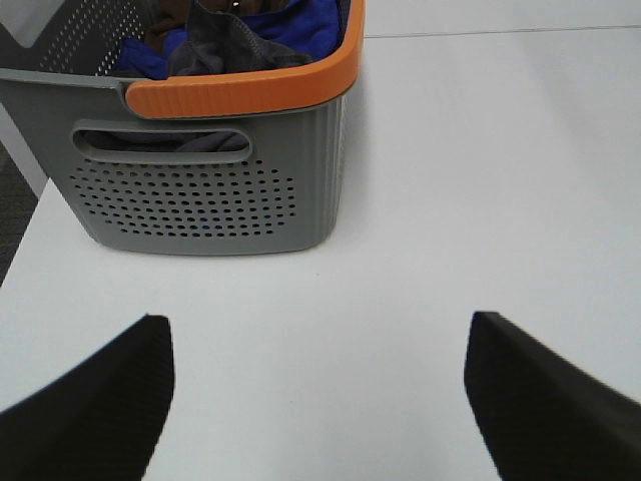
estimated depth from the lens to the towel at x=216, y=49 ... 471 mm
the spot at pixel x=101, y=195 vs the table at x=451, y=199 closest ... the spot at pixel x=101, y=195
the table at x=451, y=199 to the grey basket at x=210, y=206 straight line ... 238 mm
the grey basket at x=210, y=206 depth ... 383 mm
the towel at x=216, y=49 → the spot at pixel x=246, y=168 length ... 179 mm
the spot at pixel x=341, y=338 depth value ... 390 mm
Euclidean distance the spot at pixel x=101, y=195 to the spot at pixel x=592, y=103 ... 540 mm
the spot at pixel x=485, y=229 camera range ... 461 mm
